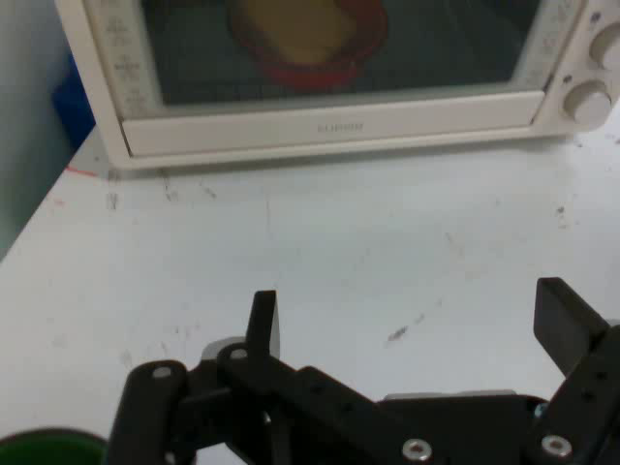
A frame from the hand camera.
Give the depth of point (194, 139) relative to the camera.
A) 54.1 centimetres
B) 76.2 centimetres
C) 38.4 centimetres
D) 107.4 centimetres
A)
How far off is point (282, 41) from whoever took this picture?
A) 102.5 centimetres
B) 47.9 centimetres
B)
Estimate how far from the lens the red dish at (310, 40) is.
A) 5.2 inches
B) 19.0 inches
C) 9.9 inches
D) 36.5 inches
B)
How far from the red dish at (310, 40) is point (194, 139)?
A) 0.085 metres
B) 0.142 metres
B)
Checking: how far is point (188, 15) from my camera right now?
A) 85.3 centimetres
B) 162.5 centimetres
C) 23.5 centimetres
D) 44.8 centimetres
D)
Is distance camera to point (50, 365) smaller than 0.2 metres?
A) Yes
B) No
B)
